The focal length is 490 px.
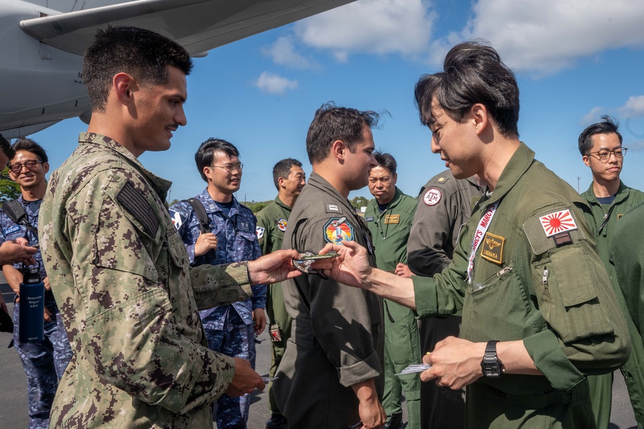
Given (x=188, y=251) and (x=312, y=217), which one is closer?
(x=312, y=217)

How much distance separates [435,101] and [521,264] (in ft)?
2.51

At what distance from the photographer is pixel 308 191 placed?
9.00 feet

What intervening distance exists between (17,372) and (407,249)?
487 centimetres

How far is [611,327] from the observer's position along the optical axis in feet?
4.52

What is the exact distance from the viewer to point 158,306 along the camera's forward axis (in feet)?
4.61

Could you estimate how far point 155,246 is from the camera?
5.11ft

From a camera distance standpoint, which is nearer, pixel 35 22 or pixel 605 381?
pixel 605 381

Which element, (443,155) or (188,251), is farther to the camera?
(188,251)

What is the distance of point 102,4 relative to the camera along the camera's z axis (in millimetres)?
7273

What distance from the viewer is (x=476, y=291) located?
1752mm

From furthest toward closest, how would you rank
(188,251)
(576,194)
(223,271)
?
(188,251) > (223,271) > (576,194)

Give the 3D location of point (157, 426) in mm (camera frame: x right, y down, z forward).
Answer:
(-512, 659, 1519)

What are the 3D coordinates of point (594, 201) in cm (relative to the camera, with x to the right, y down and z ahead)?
(277, -13, 496)

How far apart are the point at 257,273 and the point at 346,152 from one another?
3.28 ft

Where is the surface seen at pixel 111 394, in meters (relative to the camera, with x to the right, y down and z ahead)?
(-0.65, 0.56, 1.51)

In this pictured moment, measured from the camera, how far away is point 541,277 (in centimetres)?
149

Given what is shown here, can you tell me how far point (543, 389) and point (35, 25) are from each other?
6.67 meters

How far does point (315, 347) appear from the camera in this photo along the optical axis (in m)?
2.46

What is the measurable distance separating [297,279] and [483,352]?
1.17 m

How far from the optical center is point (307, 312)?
2.55 m

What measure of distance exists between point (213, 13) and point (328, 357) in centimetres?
584

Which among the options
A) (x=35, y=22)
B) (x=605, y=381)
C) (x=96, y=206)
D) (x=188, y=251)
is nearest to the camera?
(x=96, y=206)
